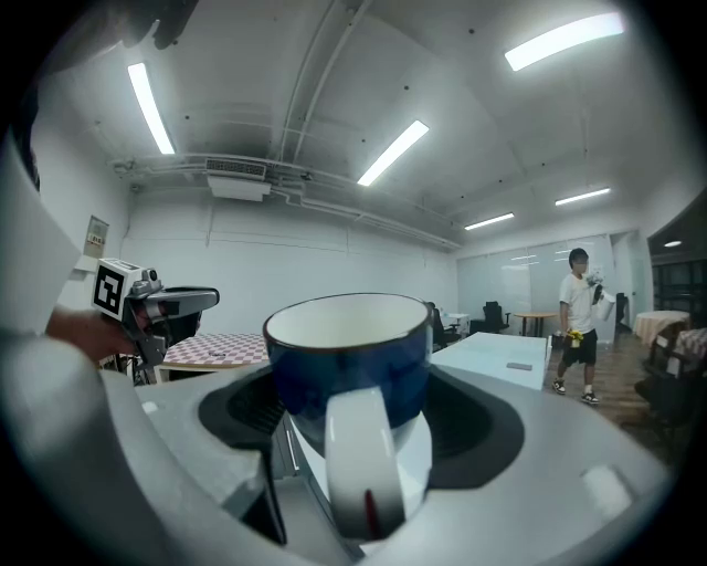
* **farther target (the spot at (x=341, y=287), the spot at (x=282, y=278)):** the spot at (x=341, y=287)
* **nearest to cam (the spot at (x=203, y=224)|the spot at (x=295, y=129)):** the spot at (x=295, y=129)
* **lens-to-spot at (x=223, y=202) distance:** 2.47 m
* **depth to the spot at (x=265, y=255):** 2.81 m
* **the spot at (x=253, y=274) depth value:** 2.70 m
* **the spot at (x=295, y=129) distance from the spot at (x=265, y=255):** 2.13 m
